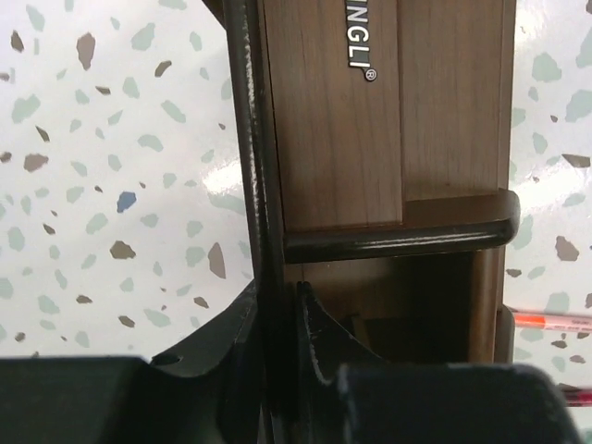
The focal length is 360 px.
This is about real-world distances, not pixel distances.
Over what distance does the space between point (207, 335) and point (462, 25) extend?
13.6cm

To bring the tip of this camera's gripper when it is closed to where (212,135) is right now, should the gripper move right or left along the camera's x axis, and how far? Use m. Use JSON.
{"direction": "left", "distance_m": 0.053}

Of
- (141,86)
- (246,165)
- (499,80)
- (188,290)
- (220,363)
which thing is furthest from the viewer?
(188,290)

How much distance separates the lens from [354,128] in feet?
0.379

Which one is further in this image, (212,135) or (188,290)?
(188,290)

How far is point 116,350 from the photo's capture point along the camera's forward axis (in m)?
0.292

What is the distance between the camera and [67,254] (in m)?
0.276

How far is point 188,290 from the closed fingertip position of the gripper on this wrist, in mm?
150

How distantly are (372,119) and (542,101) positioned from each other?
6.68 inches

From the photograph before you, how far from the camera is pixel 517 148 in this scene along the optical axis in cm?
22.8

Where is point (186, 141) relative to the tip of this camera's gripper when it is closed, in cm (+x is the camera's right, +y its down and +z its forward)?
(-7.1, -8.2, 9.9)

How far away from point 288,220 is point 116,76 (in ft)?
0.649

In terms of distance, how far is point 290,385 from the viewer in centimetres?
11.4

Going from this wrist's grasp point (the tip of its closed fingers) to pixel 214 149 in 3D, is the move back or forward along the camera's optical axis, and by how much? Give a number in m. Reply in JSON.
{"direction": "forward", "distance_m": 0.098}

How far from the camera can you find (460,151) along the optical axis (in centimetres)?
13.5

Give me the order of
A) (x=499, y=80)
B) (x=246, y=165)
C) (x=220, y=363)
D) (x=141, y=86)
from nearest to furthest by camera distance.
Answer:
(x=220, y=363)
(x=246, y=165)
(x=499, y=80)
(x=141, y=86)

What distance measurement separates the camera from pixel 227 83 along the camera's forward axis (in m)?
0.235

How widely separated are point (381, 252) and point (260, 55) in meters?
0.069

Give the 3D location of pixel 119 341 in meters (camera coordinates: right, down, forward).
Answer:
(-0.148, 0.095, 0.290)

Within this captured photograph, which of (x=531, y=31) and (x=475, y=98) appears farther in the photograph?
(x=531, y=31)

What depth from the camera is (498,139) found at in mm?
135

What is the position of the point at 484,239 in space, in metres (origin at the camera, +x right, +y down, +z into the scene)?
(0.060, 0.005, 0.118)

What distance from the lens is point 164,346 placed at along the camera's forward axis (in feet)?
0.943

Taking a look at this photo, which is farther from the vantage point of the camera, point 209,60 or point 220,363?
point 209,60

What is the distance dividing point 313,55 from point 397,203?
5.4 cm

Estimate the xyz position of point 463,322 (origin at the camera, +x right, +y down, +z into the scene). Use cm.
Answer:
(7.0, 4.2, 15.5)

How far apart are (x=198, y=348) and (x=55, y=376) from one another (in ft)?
0.155
